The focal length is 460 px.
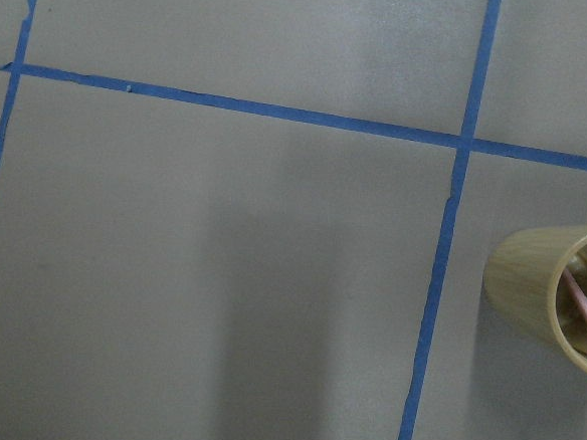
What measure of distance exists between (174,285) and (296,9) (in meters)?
0.255

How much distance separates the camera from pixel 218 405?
0.383 metres

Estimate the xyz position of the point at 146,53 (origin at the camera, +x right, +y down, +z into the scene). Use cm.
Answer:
(-12.9, -14.6, 40.9)

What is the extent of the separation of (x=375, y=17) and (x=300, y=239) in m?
0.193

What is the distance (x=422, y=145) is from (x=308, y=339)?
0.594 ft

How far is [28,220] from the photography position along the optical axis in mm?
417

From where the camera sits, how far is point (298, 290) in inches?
14.92

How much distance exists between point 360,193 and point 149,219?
0.181 metres

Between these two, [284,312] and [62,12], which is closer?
[284,312]

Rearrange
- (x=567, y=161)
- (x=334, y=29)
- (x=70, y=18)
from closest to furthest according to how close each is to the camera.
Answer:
(x=567, y=161) < (x=334, y=29) < (x=70, y=18)

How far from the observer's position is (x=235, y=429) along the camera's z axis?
38.0 centimetres

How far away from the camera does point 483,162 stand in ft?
1.192

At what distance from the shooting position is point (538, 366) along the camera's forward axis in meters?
0.350

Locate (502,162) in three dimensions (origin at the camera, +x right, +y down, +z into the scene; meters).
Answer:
(0.163, -0.045, 0.361)

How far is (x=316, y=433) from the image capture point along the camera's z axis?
0.371 meters

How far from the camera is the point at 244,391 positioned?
0.381 metres

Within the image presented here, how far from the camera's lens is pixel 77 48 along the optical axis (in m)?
0.418

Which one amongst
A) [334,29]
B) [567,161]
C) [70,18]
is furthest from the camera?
[70,18]

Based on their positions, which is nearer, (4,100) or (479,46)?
(479,46)

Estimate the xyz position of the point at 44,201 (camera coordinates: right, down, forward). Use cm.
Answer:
(-22.2, -1.7, 41.5)

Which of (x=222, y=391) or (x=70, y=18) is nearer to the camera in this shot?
(x=222, y=391)

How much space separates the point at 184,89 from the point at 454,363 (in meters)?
0.316

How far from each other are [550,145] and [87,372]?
42.2 centimetres
